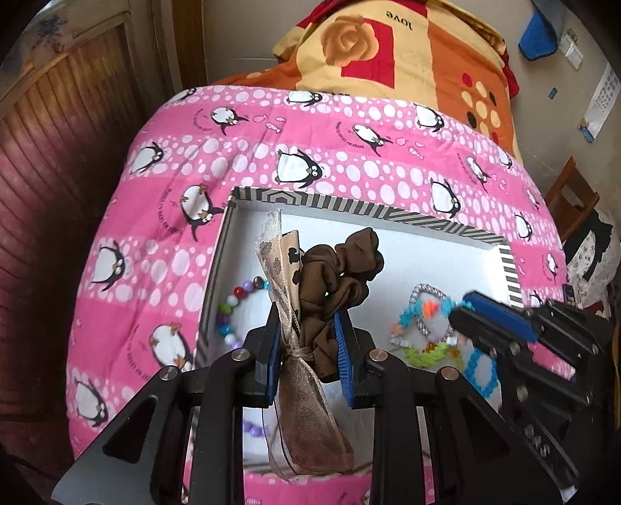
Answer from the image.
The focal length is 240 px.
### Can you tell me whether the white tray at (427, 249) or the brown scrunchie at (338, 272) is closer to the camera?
the brown scrunchie

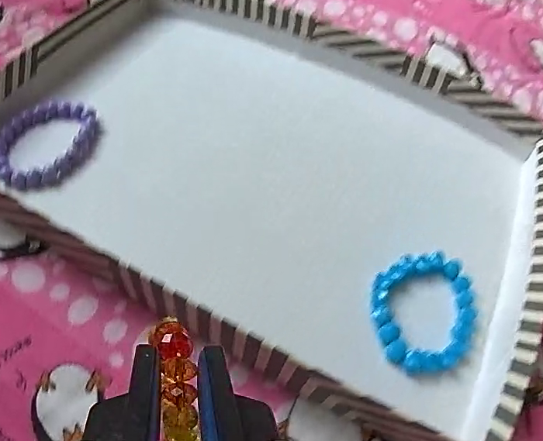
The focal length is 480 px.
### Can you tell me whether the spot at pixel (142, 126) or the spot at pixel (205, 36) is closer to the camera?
the spot at pixel (142, 126)

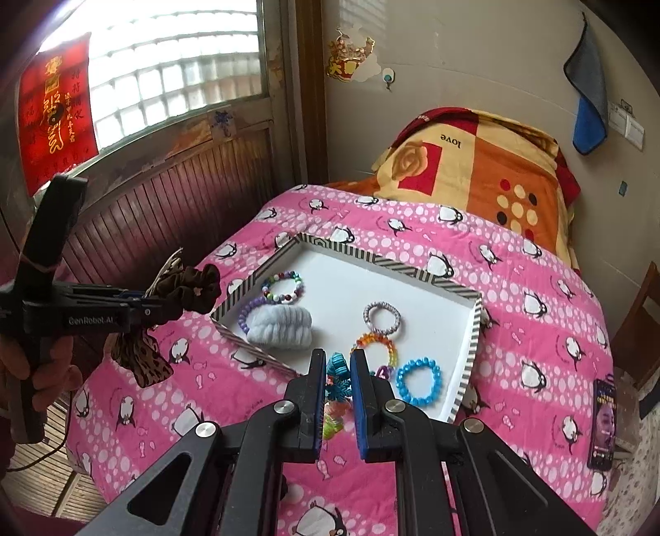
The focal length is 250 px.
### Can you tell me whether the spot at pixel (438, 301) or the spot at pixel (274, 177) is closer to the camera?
the spot at pixel (438, 301)

